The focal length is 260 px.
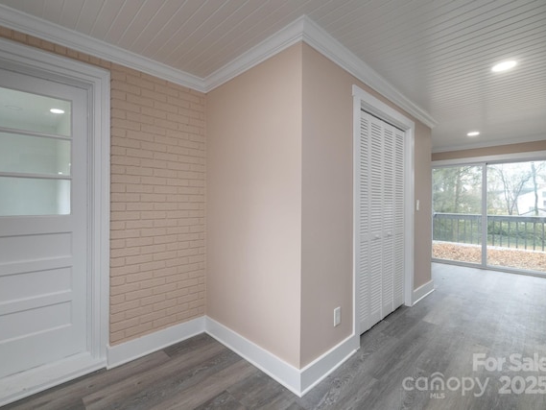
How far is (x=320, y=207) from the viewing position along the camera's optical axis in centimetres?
194

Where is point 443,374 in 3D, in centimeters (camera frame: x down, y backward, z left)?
(130, -201, -131)

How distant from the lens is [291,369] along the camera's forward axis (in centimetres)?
181

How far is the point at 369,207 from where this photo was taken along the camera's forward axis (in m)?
2.58

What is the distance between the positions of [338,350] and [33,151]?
2789 mm

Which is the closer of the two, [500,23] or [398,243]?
[500,23]

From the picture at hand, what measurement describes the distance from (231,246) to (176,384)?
1101mm

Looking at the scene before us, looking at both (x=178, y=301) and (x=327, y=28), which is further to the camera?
(x=178, y=301)

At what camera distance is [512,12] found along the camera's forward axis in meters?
1.67

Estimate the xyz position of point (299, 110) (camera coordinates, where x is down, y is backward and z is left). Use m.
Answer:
(-0.65, -1.78, -0.18)

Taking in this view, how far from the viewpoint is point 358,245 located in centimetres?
231

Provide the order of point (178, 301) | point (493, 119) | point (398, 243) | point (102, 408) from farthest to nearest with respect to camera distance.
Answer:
point (493, 119) → point (398, 243) → point (178, 301) → point (102, 408)

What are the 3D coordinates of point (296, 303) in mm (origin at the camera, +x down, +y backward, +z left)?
(691, -1798, -164)

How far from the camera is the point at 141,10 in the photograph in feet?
5.29

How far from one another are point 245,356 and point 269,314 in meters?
0.49

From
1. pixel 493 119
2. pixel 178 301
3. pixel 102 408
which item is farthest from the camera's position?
pixel 493 119

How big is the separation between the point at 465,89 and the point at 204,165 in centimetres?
289

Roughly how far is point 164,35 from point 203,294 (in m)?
2.31

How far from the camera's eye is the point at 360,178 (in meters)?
2.36

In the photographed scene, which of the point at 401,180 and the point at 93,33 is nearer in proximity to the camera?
the point at 93,33

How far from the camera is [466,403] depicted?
1.73 m

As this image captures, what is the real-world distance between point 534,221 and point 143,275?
6502mm

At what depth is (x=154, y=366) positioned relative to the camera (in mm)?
2024
